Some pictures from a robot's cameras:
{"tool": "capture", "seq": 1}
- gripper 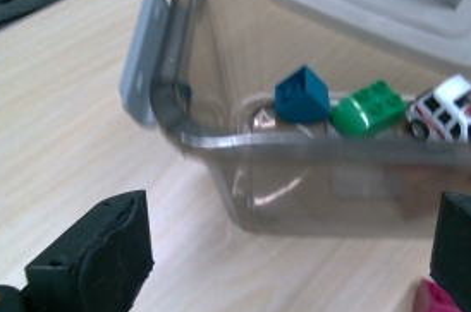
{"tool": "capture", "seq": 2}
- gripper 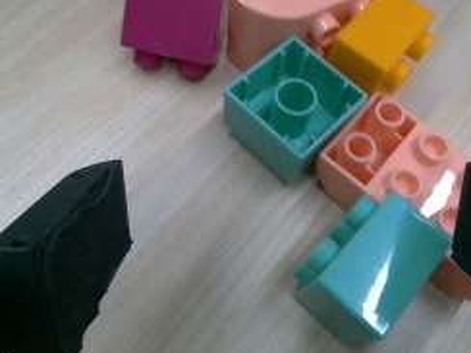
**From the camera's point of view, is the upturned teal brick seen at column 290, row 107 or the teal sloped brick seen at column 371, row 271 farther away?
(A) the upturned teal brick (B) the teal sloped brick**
(A) the upturned teal brick

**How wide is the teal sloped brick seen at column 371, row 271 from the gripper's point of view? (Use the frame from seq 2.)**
2.5 centimetres.

